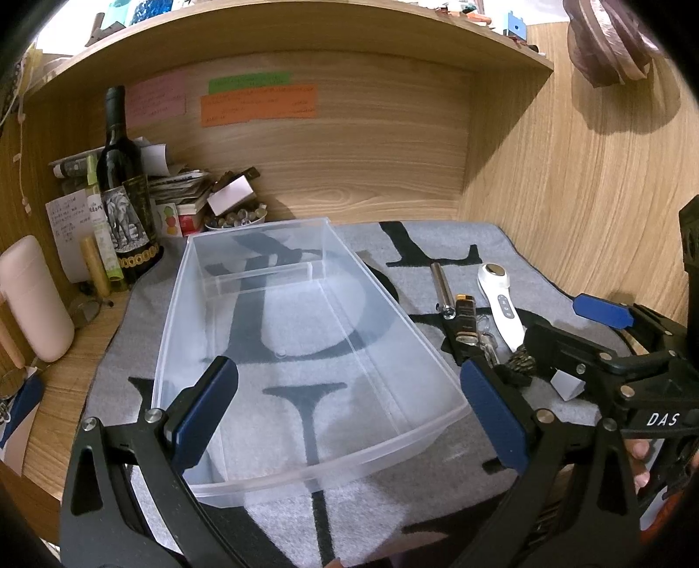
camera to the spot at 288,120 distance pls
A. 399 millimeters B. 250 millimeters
A
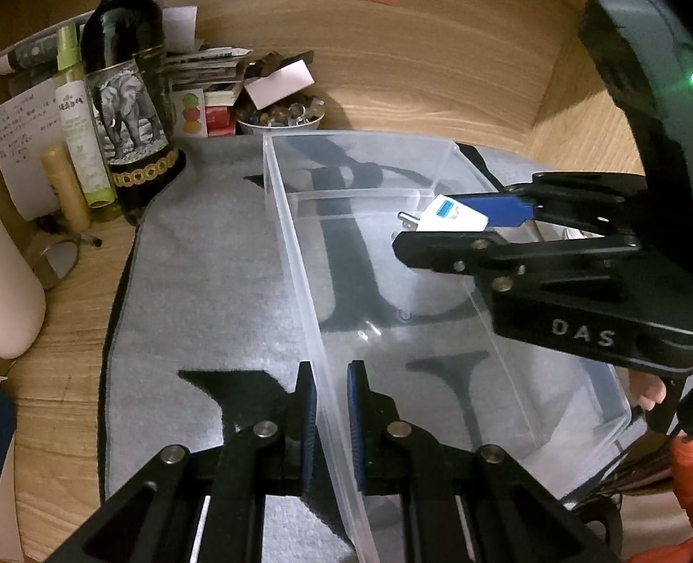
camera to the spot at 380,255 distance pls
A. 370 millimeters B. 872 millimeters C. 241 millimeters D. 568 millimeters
C
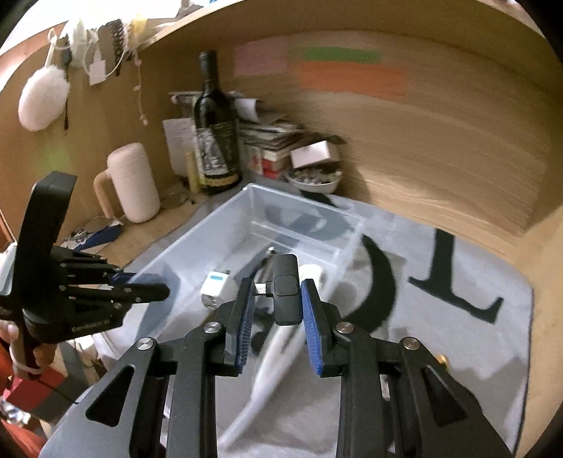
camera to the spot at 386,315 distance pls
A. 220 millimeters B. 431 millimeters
A
